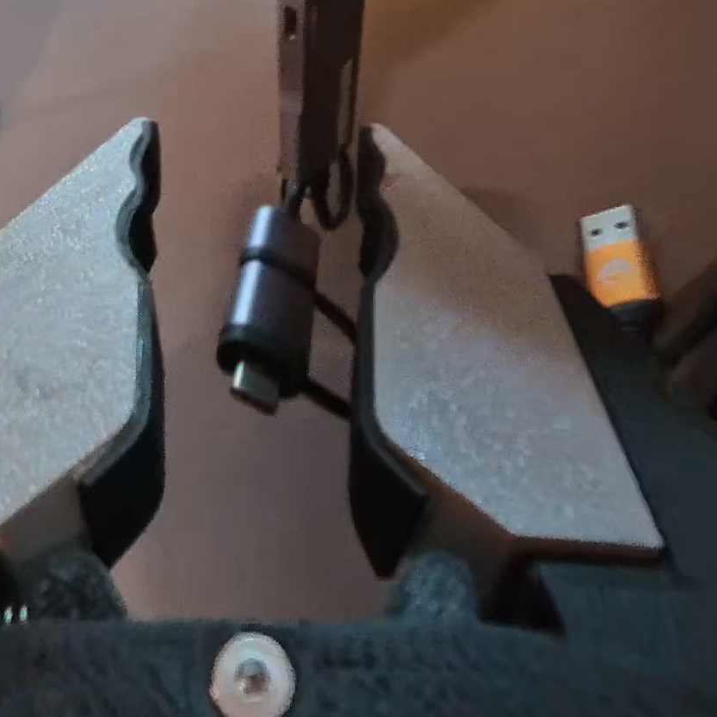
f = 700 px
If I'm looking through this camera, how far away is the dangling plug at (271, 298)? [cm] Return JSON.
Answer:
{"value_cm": 11.4}
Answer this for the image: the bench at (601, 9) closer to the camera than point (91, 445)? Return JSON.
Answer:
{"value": false}
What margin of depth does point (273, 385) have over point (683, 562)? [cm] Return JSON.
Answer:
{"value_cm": 4.4}
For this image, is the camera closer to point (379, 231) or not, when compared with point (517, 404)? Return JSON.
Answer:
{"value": false}
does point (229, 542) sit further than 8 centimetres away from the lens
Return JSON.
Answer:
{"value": true}
